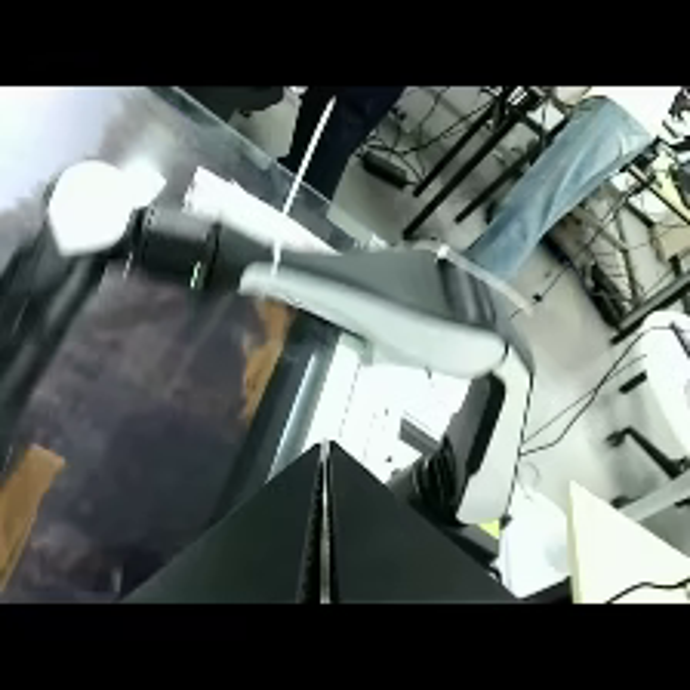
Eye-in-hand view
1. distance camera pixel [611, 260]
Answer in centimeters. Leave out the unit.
385.6
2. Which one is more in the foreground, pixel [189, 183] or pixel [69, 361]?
pixel [69, 361]
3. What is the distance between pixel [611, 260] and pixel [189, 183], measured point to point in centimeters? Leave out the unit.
332.7
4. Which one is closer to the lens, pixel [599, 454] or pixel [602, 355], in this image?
pixel [599, 454]
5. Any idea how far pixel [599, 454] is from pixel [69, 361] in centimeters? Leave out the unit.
239.3
